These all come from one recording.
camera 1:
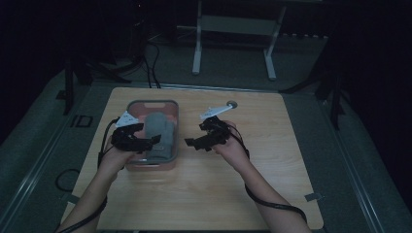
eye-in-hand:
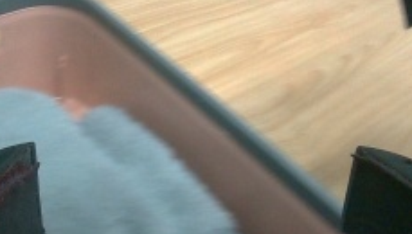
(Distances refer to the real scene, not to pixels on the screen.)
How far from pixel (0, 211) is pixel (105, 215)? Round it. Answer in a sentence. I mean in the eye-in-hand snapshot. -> The segment joining pixel (105, 215) and pixel (0, 211) has a length of 0.10 meters.
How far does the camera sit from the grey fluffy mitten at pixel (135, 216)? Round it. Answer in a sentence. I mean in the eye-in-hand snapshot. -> The distance between the camera and the grey fluffy mitten at pixel (135, 216) comes out to 0.18 meters.
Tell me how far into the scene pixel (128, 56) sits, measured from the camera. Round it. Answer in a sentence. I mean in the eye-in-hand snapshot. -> From where the picture was taken, pixel (128, 56) is about 0.23 meters away.
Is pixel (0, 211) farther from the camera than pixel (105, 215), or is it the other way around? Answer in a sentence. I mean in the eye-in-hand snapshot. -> For pixel (0, 211) versus pixel (105, 215), the deeper object is pixel (105, 215).
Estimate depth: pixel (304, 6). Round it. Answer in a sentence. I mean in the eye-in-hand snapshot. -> The image puts pixel (304, 6) at a depth of 0.48 meters.
